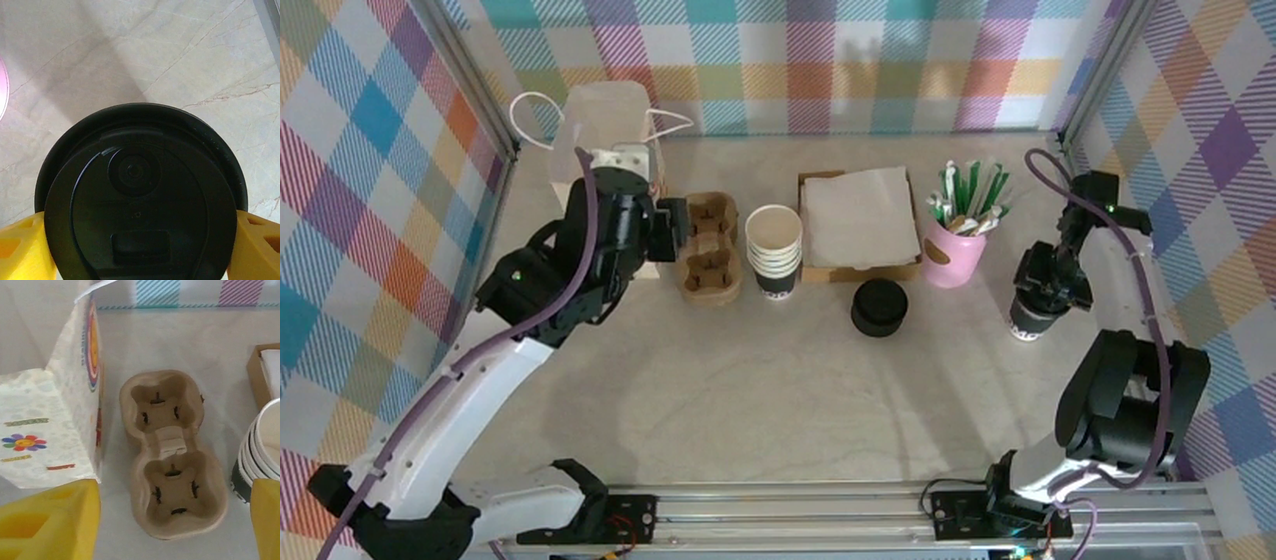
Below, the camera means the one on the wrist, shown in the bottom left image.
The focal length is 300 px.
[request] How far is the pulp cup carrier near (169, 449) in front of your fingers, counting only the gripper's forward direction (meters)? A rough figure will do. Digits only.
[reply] 0.23
